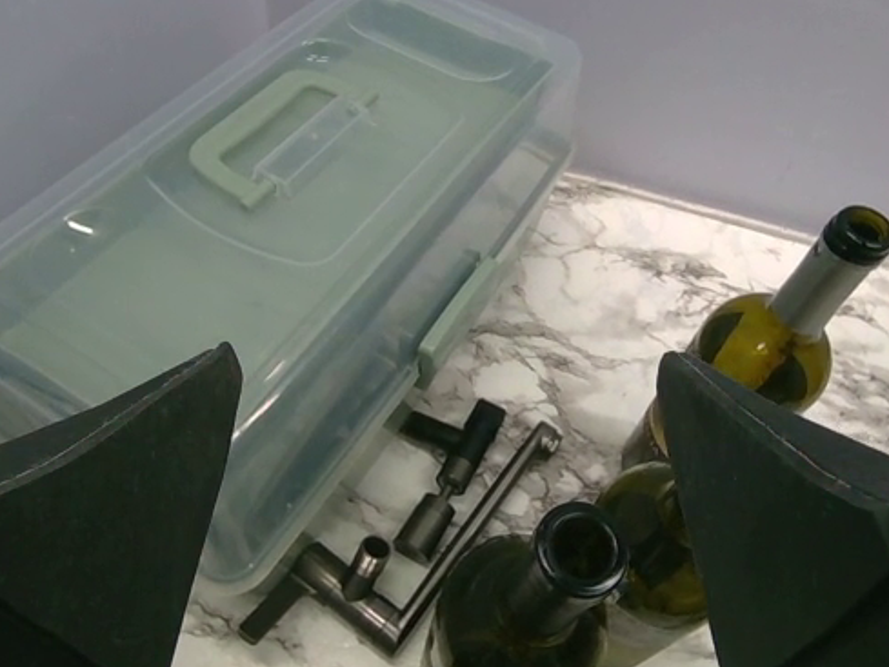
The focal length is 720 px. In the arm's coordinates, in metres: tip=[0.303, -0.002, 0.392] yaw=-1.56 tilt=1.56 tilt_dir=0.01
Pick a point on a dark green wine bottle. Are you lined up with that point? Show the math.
Dark green wine bottle: at (517, 631)
Going straight down, the gripper lands at: (411, 600)
Gap right in the image ≈ 0.040 m
Gap up in the image ≈ -0.015 m
Image right, in the arm's axes = (cos(yaw), sin(yaw)) = (cos(-1.56), sin(-1.56)) = (0.011, -1.000)
Image up, in the arm's axes = (-sin(yaw), cos(yaw)) = (1.000, 0.011)
Move = gap right × image right + gap up × image up = 0.040 × (0.011, -1.000) + (-0.015) × (1.000, 0.011) = (-0.015, -0.040) m
New position = tip + move = (0.303, -0.002) + (-0.015, -0.040) = (0.288, -0.042) m
Distance to move = √((-0.015)² + (-0.040)²) = 0.043 m
Lined up (within 0.02 m)? 0.043 ≥ 0.02, so no
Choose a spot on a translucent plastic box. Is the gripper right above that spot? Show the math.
Translucent plastic box: at (326, 206)
Going straight down, the gripper lands at: (411, 600)
Gap right in the image ≈ -0.061 m
Gap up in the image ≈ 0.203 m
Image right, in the arm's axes = (cos(yaw), sin(yaw)) = (cos(-1.56), sin(-1.56)) = (0.011, -1.000)
Image up, in the arm's axes = (-sin(yaw), cos(yaw)) = (1.000, 0.011)
Move = gap right × image right + gap up × image up = -0.061 × (0.011, -1.000) + 0.203 × (1.000, 0.011) = (0.202, 0.063) m
New position = tip + move = (0.303, -0.002) + (0.202, 0.063) = (0.505, 0.061) m
Distance to move = √(0.202² + 0.063²) = 0.212 m
Lined up (within 0.02 m)? 0.212 ≥ 0.02, so no
